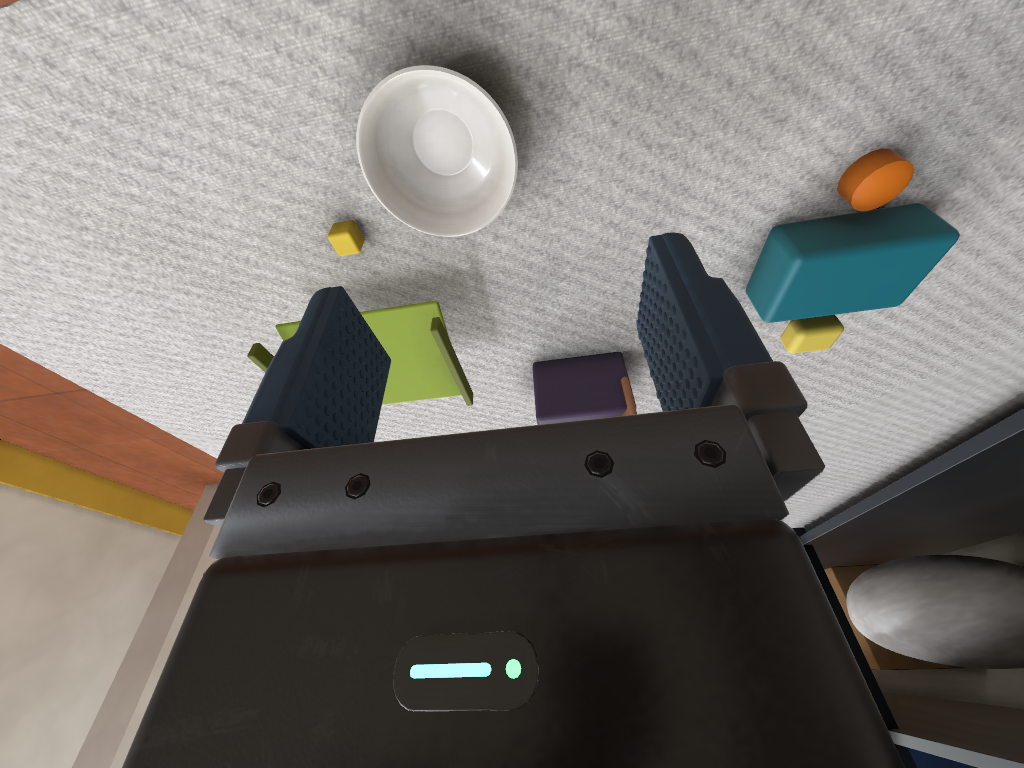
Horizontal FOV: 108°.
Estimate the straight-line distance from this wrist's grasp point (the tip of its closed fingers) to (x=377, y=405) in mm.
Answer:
55

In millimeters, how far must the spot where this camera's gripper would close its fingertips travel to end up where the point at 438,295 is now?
337

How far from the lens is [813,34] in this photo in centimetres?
26.5

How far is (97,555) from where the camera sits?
8.993 ft

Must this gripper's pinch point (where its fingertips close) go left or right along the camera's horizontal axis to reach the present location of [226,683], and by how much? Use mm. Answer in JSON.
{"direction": "left", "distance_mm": 36}

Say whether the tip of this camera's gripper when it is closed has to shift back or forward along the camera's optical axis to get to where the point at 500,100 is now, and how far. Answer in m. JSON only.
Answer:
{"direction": "forward", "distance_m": 0.163}

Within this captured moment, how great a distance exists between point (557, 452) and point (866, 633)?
1.85m

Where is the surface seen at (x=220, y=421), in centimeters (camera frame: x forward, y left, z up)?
(66.2, 51.6, -6.6)

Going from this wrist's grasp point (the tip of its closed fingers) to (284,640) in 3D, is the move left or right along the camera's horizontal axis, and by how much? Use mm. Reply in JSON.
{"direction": "left", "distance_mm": 29}

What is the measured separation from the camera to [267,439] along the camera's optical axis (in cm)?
8.6

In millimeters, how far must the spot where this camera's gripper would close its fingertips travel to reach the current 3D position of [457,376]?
274

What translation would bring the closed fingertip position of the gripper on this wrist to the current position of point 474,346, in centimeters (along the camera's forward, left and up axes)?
(39.1, 4.8, 2.6)

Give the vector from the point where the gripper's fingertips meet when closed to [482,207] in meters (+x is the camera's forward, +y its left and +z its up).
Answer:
(0.201, 0.022, 0.129)

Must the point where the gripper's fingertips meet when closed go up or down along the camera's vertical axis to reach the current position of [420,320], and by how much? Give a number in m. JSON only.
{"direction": "up", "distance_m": 0.039}

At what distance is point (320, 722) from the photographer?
0.158 feet

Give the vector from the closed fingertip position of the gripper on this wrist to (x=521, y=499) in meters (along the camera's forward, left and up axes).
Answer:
(-0.067, -0.006, -0.045)

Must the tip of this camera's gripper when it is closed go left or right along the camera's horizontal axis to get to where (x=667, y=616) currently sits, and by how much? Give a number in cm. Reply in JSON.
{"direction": "right", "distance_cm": 2.4}

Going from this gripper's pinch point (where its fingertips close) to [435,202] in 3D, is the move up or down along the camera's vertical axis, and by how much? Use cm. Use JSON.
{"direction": "up", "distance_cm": 13.7}

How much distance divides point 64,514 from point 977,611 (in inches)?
183.63

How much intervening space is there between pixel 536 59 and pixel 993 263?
56.3 centimetres
